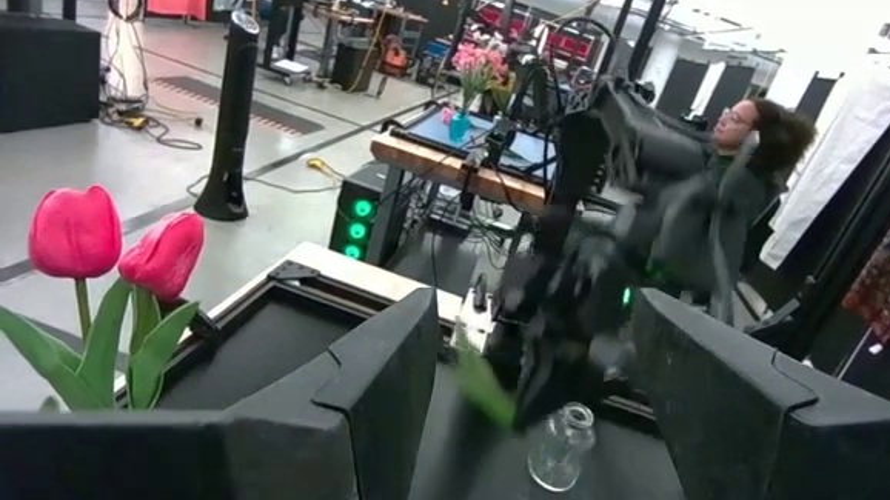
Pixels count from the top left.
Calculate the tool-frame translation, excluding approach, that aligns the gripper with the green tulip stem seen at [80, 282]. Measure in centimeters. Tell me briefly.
The gripper should go 22 cm left and 6 cm down.

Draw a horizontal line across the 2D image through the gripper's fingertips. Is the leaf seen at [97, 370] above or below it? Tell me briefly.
In the 2D image, the leaf seen at [97, 370] is below the gripper's fingertips.

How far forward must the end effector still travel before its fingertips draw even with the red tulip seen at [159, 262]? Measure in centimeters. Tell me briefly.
About 13 cm along the axis.

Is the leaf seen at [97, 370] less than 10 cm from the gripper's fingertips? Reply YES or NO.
NO

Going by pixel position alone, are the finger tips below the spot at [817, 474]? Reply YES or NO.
NO.

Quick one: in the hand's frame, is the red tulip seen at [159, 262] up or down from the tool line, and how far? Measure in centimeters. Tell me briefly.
Go 4 cm down.

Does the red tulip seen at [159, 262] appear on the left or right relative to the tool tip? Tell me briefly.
The answer is left.

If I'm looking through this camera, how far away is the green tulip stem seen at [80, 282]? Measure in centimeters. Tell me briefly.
It's 25 cm away.

